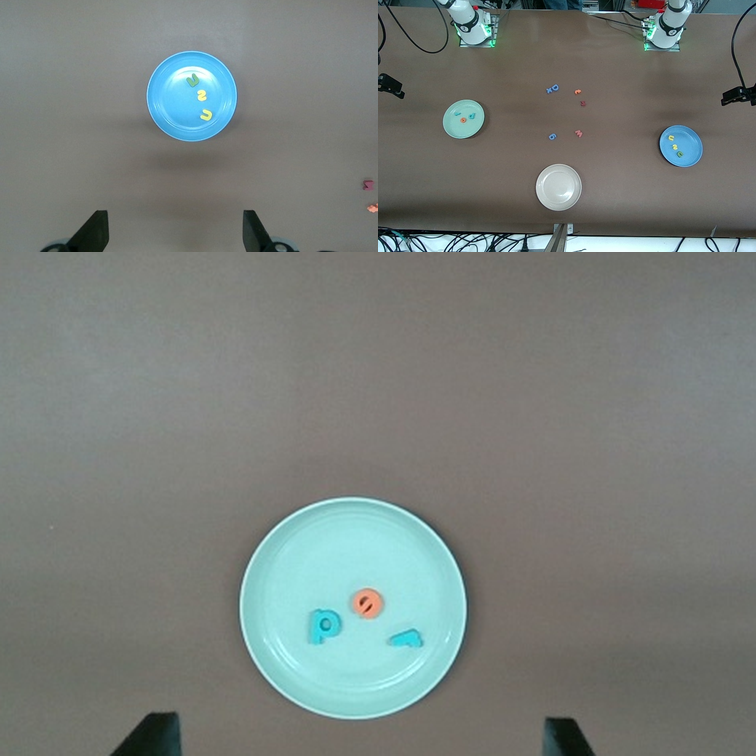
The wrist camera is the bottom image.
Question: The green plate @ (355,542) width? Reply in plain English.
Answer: The real-world width of the green plate @ (355,542) is close to 19.9cm.

